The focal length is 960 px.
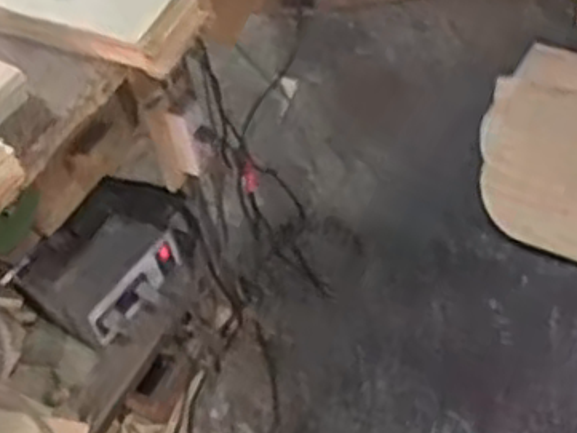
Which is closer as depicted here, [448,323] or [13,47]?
[13,47]

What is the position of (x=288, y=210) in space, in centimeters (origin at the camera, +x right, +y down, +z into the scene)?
(0.1, -1.3, 182.7)

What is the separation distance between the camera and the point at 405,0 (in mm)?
2003

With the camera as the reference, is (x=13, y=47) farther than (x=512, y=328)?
No

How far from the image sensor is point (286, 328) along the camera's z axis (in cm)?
162.1

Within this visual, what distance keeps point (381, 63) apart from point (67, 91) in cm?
109.4

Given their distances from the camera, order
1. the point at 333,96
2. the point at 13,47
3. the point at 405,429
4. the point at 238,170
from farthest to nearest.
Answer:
1. the point at 333,96
2. the point at 405,429
3. the point at 238,170
4. the point at 13,47

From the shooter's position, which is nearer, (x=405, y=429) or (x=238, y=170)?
(x=238, y=170)

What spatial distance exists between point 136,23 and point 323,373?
75.0 cm

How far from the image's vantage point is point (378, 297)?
163.6 cm

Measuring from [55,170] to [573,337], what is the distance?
33.98 inches

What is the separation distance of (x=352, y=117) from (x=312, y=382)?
2.161ft

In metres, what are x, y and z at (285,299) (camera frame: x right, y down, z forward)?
(-0.004, 0.139, 1.630)

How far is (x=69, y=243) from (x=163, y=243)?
13.9 cm

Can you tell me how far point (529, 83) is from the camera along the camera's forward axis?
1.784 meters

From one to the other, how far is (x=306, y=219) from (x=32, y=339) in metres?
0.550

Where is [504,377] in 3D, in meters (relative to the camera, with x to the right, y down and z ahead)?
(0.348, 0.260, 1.539)

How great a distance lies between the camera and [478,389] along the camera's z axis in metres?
1.535

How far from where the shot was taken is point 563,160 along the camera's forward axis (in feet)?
5.497

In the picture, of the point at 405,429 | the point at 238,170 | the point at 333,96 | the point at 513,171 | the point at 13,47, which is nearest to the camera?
the point at 13,47

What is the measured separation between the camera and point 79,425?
4.639ft

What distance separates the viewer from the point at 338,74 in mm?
2017

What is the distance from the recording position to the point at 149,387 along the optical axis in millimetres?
1611
